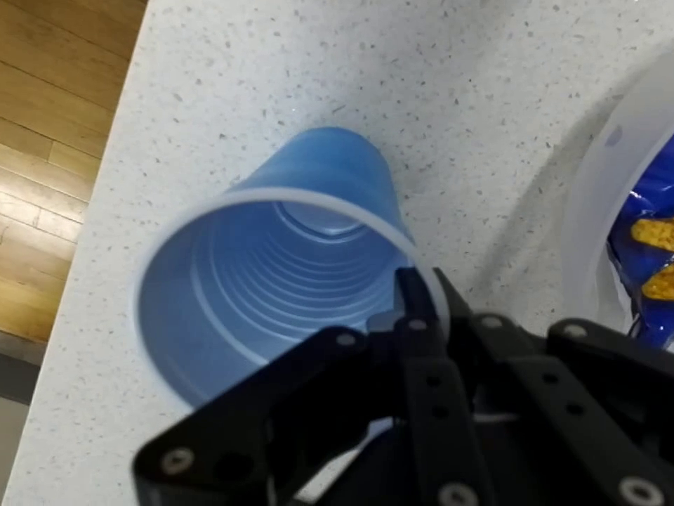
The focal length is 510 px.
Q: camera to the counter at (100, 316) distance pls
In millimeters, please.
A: 290 millimeters
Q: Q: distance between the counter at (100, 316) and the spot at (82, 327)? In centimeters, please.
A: 1.4 centimeters
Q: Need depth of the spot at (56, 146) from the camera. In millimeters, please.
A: 1165 millimeters
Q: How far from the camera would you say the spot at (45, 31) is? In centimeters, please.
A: 104.0 centimeters
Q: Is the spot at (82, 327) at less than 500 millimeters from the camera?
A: yes
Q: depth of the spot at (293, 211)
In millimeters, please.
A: 247 millimeters
